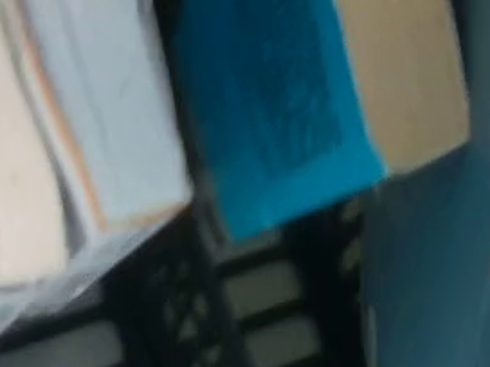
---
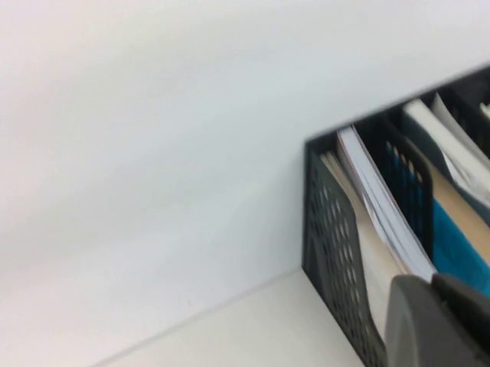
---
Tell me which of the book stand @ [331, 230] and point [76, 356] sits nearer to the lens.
the book stand @ [331, 230]
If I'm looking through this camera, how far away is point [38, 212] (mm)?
405 millimeters
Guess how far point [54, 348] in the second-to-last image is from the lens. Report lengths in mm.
406 millimeters
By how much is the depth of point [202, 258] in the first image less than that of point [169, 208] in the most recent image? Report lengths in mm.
125 millimeters
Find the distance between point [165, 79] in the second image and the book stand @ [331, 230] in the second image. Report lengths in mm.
246 millimeters
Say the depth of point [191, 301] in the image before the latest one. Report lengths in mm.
372 millimeters
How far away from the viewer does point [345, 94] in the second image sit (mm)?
468 millimeters
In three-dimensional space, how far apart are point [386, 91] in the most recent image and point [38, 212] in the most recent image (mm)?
361 millimeters
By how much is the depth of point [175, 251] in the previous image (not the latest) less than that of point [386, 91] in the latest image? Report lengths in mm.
119 millimeters
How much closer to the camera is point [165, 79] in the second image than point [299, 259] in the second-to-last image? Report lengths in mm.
90 millimeters
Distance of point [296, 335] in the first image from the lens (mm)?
446 millimeters
